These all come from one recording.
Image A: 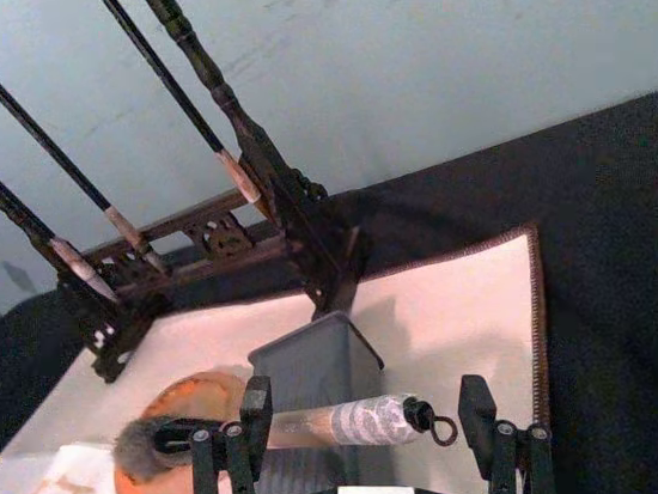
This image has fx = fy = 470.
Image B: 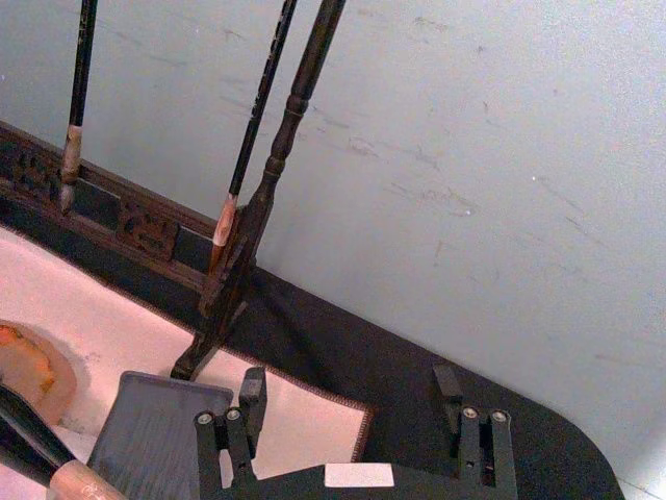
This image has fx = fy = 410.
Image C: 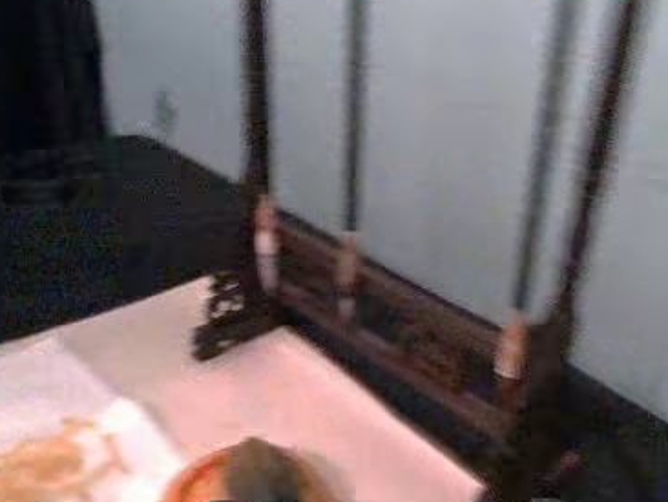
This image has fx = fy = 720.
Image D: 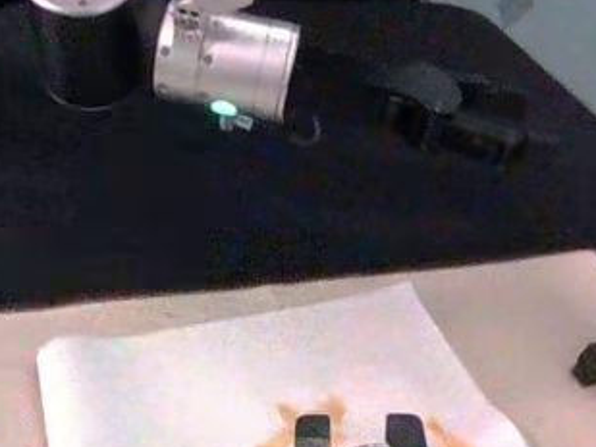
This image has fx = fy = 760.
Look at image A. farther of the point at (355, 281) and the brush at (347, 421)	the point at (355, 281)
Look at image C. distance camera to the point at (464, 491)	41 cm
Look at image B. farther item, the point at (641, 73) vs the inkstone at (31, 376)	the point at (641, 73)
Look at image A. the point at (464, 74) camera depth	37 cm
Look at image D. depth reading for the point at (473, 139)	39 cm
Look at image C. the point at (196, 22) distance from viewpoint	85 cm
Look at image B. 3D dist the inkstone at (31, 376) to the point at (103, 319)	8 cm
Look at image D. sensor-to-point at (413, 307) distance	48 cm
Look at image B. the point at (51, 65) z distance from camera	46 cm
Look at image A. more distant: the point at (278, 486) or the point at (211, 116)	the point at (211, 116)
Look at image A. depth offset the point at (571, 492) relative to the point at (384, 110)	-24 cm
